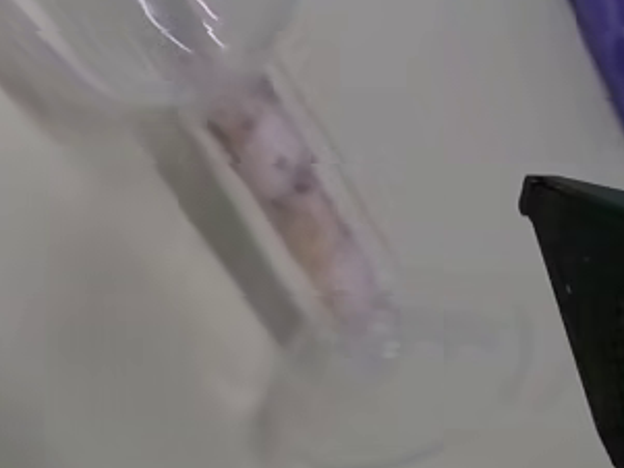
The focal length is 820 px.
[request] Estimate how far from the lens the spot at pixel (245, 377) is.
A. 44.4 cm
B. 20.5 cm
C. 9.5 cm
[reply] B
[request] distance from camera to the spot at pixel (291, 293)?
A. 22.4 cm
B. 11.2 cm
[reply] A
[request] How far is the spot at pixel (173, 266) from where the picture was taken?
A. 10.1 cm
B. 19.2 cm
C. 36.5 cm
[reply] B
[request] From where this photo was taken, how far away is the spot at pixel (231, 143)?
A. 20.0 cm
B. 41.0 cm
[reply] A
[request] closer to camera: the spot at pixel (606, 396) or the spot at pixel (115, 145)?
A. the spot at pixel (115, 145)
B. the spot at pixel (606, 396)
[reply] B
